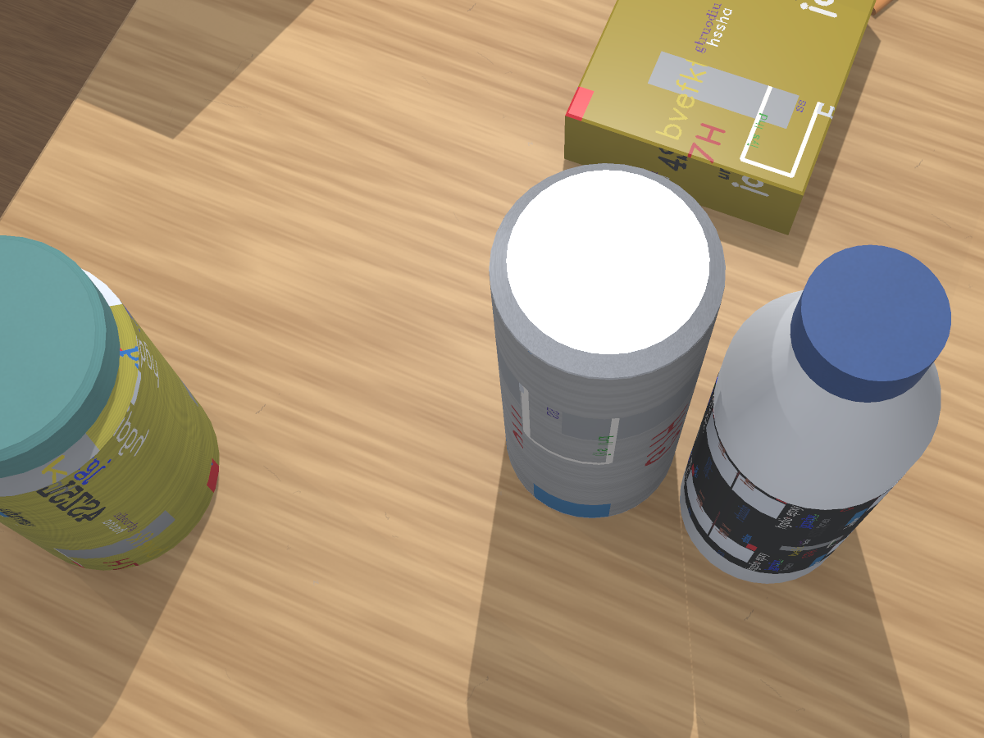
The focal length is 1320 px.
Please give distance of the spot at <329, 552> from the bottle at pixel <817, 414>. In inches, please.
approx. 7.1 in

Please give distance of the spot at <408, 153> from the can at pixel <601, 331>. In inches, please.
approx. 7.5 in

Please give distance of the spot at <193, 414> from the spot at <839, 239>. In inches, please.
approx. 8.5 in

Please give distance of the spot at <675, 336> from the spot at <726, 273>. In inches, please.
approx. 6.2 in

From where the camera stands, is the bottle at pixel <817, 414> or the spot at <329, 552> closer?
the bottle at pixel <817, 414>

